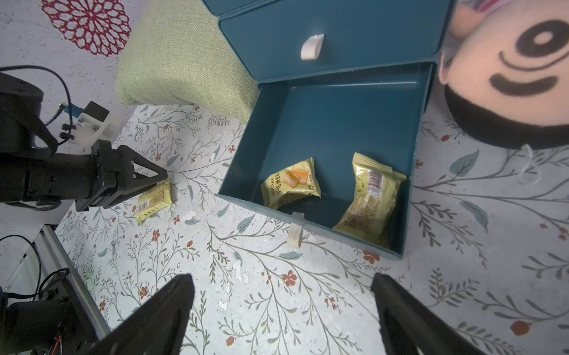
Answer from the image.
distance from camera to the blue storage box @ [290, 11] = 162 mm
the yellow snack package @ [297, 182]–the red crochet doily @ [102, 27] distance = 699 mm
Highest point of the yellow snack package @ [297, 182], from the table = 31 mm
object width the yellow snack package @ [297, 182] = 39 mm
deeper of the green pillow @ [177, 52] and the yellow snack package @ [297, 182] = the green pillow
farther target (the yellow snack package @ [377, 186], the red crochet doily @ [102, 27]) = the red crochet doily
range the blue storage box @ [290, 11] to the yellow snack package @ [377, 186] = 159 mm
